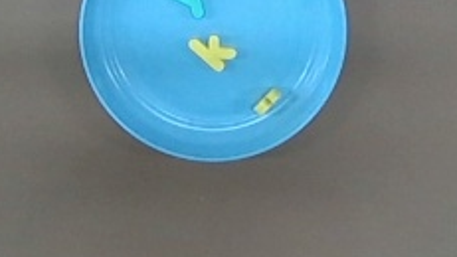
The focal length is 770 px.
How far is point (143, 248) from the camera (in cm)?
62.3
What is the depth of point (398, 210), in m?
0.625
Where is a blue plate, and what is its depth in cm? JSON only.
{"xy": [149, 101], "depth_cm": 59.1}
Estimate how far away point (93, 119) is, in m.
0.602
